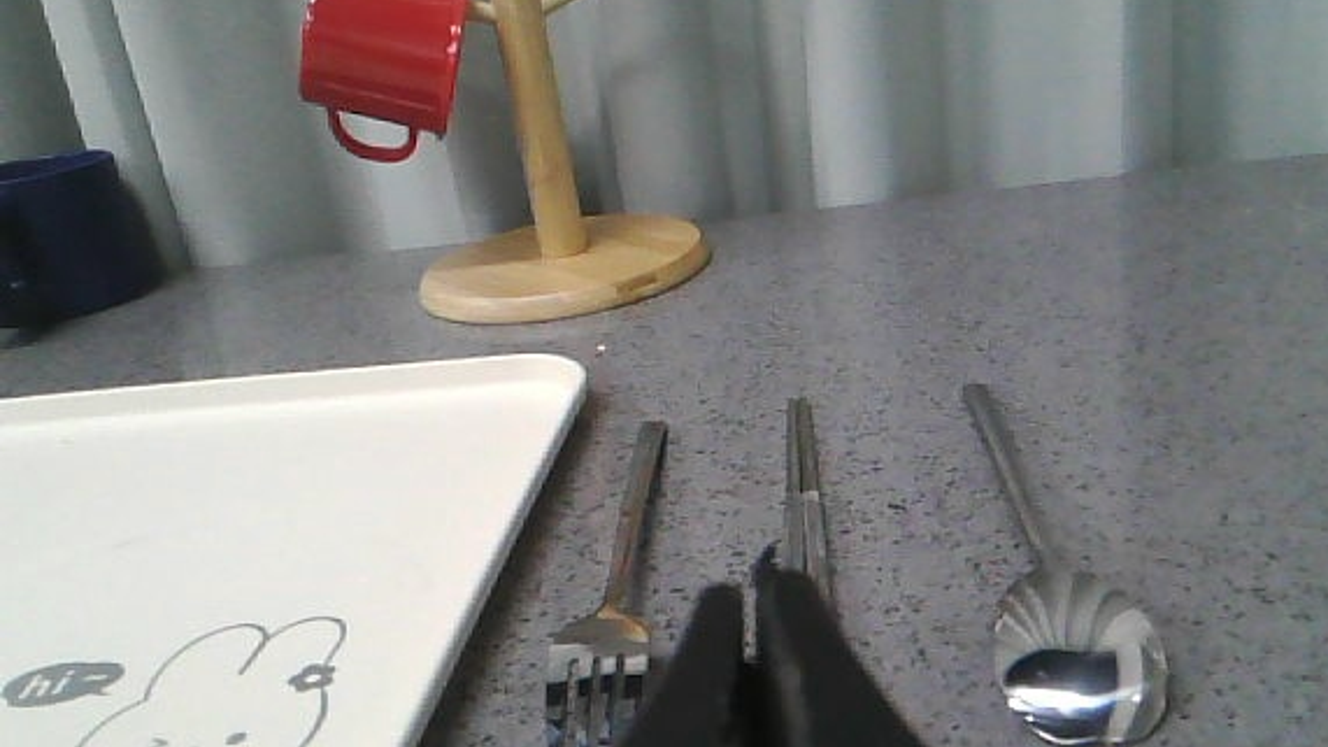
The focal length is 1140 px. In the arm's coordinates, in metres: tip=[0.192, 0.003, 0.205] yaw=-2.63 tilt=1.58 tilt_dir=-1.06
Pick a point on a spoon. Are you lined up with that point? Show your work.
Spoon: at (1075, 664)
Going straight down, the gripper lands: below the picture
Offset right in the picture ~ 0.057 m
Offset up in the picture ~ 0.115 m
Picture right, in the arm's axes = (cos(yaw), sin(yaw)) = (cos(-2.63), sin(-2.63)) = (-0.872, -0.490)
Picture up, in the arm's axes = (-sin(yaw), cos(yaw)) = (0.490, -0.872)
Move = offset right * picture right + offset up * picture up = 0.057 * (-0.872, -0.490) + 0.115 * (0.490, -0.872) = (0.007, -0.128) m
Goal = tip + move = (0.192, 0.003) + (0.007, -0.128) = (0.199, -0.125) m
Distance to move = sqrt(0.007**2 + (-0.128)**2) = 0.128 m
Lined up (within 0.02 m)? 0.128 >= 0.02, so no
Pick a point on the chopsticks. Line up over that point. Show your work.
Chopsticks: at (803, 473)
Going straight down, the gripper lands: below the picture
Offset right in the picture ~ 0.003 m
Offset up in the picture ~ 0.229 m
Picture right, in the arm's axes = (cos(yaw), sin(yaw)) = (cos(-2.63), sin(-2.63)) = (-0.872, -0.490)
Picture up, in the arm's axes = (-sin(yaw), cos(yaw)) = (0.490, -0.872)
Move = offset right * picture right + offset up * picture up = 0.003 * (-0.872, -0.490) + 0.229 * (0.490, -0.872) = (0.110, -0.201) m
Goal = tip + move = (0.192, 0.003) + (0.110, -0.201) = (0.302, -0.198) m
Distance to move = sqrt(0.110**2 + (-0.201)**2) = 0.229 m
Lined up before the move (within 0.02 m)? 0.229 >= 0.02, so no
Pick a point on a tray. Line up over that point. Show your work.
Tray: at (259, 494)
Going straight down, the gripper lands: below the picture
Offset right in the picture ~ -0.184 m
Offset up in the picture ~ 0.255 m
Picture right, in the arm's axes = (cos(yaw), sin(yaw)) = (cos(-2.63), sin(-2.63)) = (-0.872, -0.490)
Picture up, in the arm's axes = (-sin(yaw), cos(yaw)) = (0.490, -0.872)
Move = offset right * picture right + offset up * picture up = -0.184 * (-0.872, -0.490) + 0.255 * (0.490, -0.872) = (0.285, -0.132) m
Goal = tip + move = (0.192, 0.003) + (0.285, -0.132) = (0.477, -0.129) m
Distance to move = sqrt(0.285**2 + (-0.132)**2) = 0.314 m
Lined up before the move (within 0.02 m)? 0.314 >= 0.02, so no
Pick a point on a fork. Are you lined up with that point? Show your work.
Fork: at (622, 573)
Going straight down, the gripper lands: below the picture
Offset right in the picture ~ -0.049 m
Offset up in the picture ~ 0.178 m
Picture right, in the arm's axes = (cos(yaw), sin(yaw)) = (cos(-2.63), sin(-2.63)) = (-0.872, -0.490)
Picture up, in the arm's axes = (-sin(yaw), cos(yaw)) = (0.490, -0.872)
Move = offset right * picture right + offset up * picture up = -0.049 * (-0.872, -0.490) + 0.178 * (0.490, -0.872) = (0.130, -0.131) m
Goal = tip + move = (0.192, 0.003) + (0.130, -0.131) = (0.322, -0.128) m
Distance to move = sqrt(0.130**2 + (-0.131)**2) = 0.185 m
Lined up (within 0.02 m)? 0.185 >= 0.02, so no
